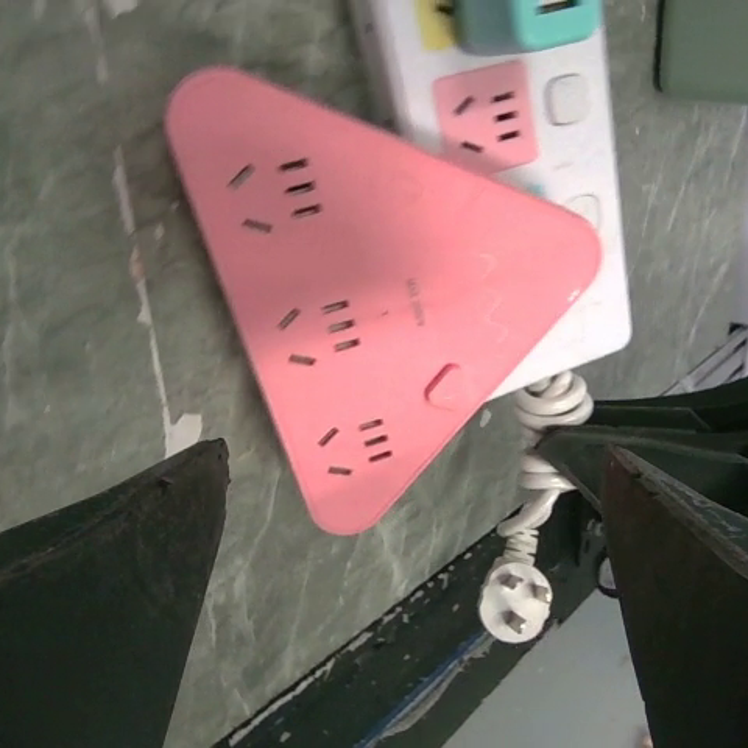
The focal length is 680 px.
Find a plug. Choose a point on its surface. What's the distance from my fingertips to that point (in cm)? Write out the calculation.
Where the fingertips would meet: pixel (413, 457), depth: about 14.9 cm
Plug: pixel (518, 591), depth: about 27.7 cm
Forward = object depth - fingertip depth = 27.7 - 14.9 = 12.8 cm
Right of the fingertips: about 3.8 cm
Down from the fingertips: about 7.0 cm
Total distance = sqrt(forward^2 + right^2 + down^2) = sqrt(12.8^2 + 3.8^2 + 7.0^2) = 15.1 cm
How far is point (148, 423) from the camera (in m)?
0.208
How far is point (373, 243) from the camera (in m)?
0.206
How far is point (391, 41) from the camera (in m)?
0.194
